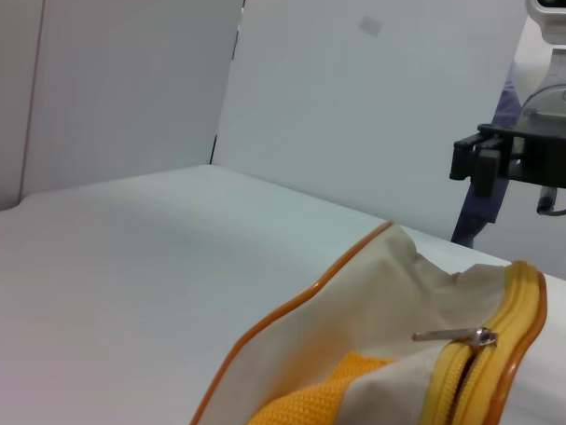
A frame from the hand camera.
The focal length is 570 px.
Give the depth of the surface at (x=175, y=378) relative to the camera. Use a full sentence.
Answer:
From where the picture was taken, the surface at (x=175, y=378) is about 14.0 in away.
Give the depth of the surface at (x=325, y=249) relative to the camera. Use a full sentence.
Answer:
From where the picture was taken, the surface at (x=325, y=249) is about 26.2 in away.
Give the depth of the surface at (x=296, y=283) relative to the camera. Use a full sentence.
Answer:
From where the picture was taken, the surface at (x=296, y=283) is about 21.4 in away.
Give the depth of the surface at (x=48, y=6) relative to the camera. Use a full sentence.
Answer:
From where the picture was taken, the surface at (x=48, y=6) is about 21.4 in away.
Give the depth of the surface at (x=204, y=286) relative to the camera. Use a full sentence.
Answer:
From where the picture was taken, the surface at (x=204, y=286) is about 19.3 in away.
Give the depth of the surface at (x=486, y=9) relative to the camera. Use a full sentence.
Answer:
From where the picture was taken, the surface at (x=486, y=9) is about 31.4 in away.
